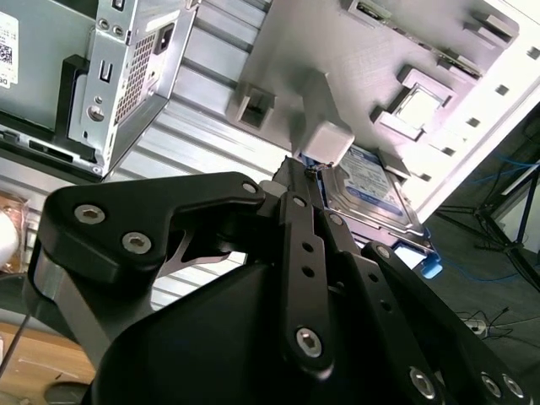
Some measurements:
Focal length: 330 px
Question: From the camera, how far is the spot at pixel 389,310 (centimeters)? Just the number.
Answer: 8.3

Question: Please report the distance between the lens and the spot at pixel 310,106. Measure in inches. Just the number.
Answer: 11.2

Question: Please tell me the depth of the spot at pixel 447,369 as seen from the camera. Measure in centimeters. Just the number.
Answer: 8.6

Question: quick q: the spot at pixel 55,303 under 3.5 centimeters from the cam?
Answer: No.

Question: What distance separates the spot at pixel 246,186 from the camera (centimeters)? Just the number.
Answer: 12.0

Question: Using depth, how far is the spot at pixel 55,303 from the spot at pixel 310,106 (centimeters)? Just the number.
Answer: 24.5

